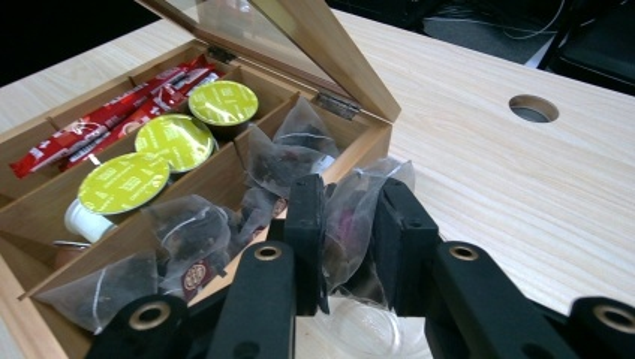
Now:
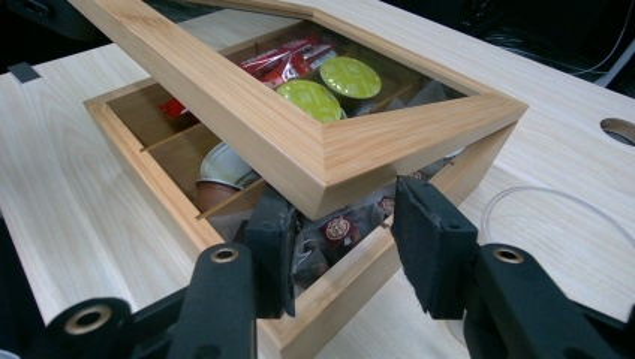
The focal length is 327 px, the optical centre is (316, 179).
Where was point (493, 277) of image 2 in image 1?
on the gripper
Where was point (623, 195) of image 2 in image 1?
[525, 177]
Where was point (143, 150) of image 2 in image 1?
out of view
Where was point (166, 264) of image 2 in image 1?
hidden
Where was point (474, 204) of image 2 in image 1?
hidden
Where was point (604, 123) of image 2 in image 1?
[514, 101]
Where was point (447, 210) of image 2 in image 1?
on the gripper
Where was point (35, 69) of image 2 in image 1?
out of view
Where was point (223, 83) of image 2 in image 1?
out of view
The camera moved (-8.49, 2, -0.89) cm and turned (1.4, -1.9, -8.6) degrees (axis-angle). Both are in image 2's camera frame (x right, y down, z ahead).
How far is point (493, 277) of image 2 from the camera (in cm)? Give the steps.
Same point in image 1: it moves with the camera, so can't triangulate
Estimated depth ≈ 6.1 cm
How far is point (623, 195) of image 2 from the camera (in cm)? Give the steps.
Same point in image 1: (525, 177)
Lens distortion: small
Without the rotation = (525, 177) rotated by (-1.4, 1.9, 8.6) degrees = (538, 218)
Shift in x = 538 - 623 = -85 px
Pixels from centre = 538 - 316 = 222 px
Depth = (focal length · move right - pixels from centre · move ahead) / shift = (327 · (-8.49) - 222 · (-0.89)) / (-85) = (-2776.23 - (-197.58)) / (-85) = -2578.65 / (-85) = 30.3 cm
